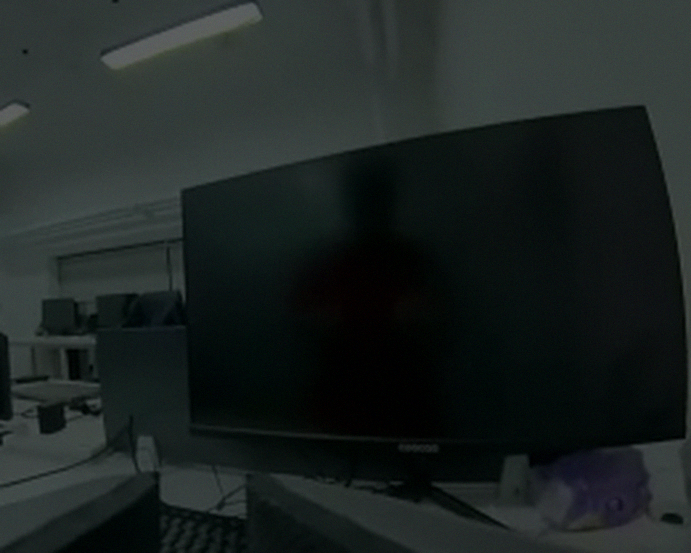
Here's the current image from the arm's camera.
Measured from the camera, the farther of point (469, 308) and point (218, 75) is point (218, 75).
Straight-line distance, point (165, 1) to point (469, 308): 3.32 m.
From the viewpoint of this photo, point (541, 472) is 0.51 m away.
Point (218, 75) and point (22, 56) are 1.89 m apart.
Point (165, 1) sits 2.51 m from the camera.
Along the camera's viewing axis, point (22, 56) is 2.51 m out.
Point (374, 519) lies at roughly 0.08 m from the camera.
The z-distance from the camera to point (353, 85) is 3.67 m.
